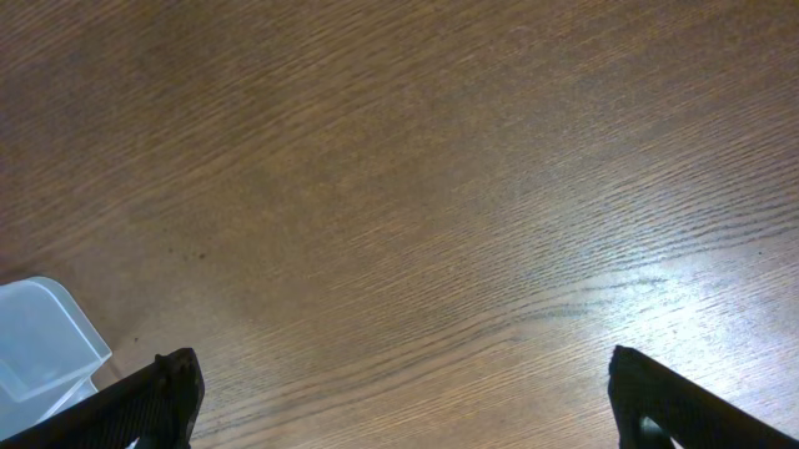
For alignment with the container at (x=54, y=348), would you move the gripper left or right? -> From what I can see, left.
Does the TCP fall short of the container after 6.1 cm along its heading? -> Yes
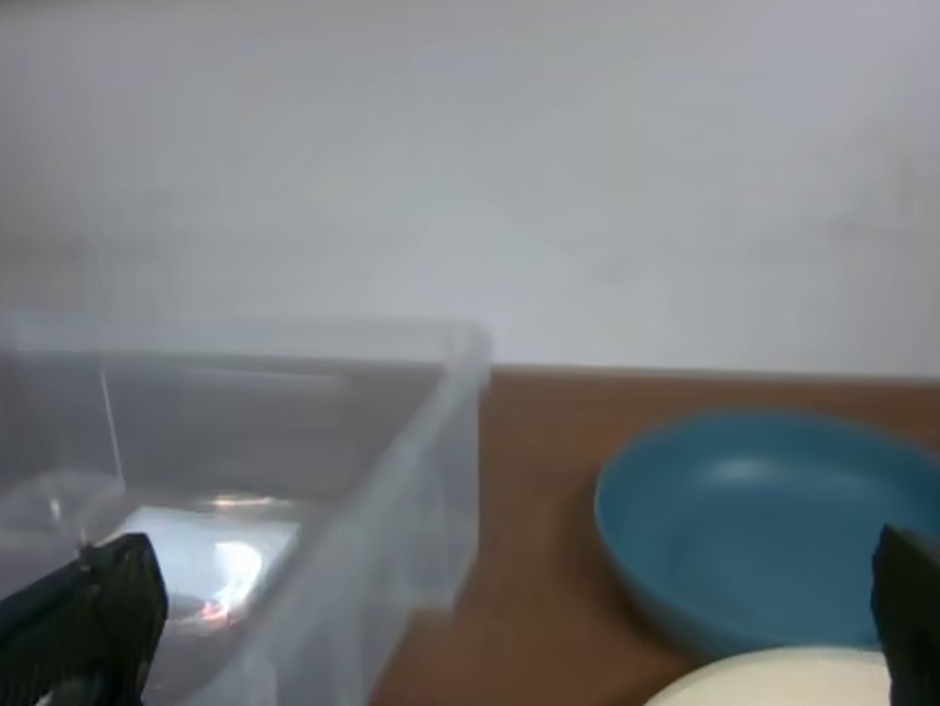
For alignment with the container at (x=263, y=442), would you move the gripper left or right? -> From what I can see, left.
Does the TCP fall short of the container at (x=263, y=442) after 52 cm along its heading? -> No
